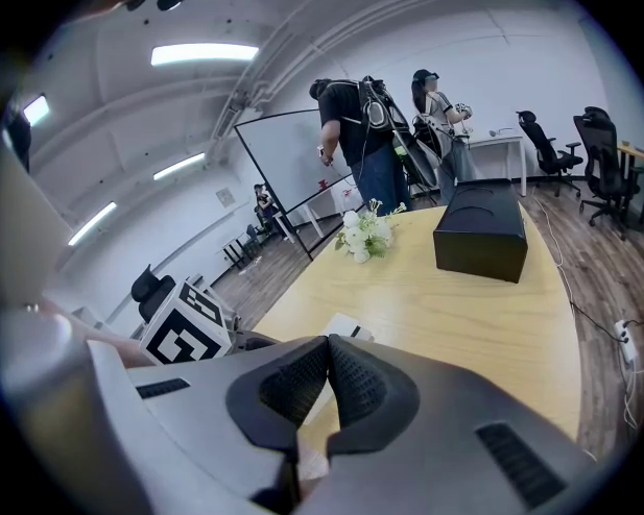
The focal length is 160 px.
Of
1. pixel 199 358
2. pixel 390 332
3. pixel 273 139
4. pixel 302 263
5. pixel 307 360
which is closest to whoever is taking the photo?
pixel 307 360

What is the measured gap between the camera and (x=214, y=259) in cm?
443.4

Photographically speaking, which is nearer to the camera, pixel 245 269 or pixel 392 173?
pixel 392 173

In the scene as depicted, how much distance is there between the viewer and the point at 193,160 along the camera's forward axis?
2.802 m

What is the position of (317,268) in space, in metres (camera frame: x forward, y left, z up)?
(0.505, 0.013, -0.035)

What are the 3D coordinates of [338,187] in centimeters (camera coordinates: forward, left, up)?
(298.3, -32.6, 140.1)

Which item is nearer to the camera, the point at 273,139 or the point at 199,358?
the point at 199,358

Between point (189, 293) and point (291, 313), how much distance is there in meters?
0.275

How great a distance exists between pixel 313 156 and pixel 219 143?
373.8cm

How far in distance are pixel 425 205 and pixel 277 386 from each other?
277.8 centimetres

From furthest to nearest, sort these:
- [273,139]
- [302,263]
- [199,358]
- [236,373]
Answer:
[302,263]
[273,139]
[199,358]
[236,373]

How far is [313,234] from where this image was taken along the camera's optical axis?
342.0 cm

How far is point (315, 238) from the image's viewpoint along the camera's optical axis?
317.5cm

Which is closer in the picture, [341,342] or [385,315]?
[341,342]

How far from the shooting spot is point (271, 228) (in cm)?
512.5

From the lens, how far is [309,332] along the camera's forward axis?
0.985ft

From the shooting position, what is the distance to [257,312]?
2057mm

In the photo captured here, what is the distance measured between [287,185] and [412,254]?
1446 millimetres

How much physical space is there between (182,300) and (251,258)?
4.781 m

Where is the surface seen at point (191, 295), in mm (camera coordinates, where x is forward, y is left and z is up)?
(139, 137, -40)

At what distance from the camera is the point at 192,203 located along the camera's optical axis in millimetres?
3962

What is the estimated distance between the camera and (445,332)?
0.171 metres

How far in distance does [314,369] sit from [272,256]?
3725mm
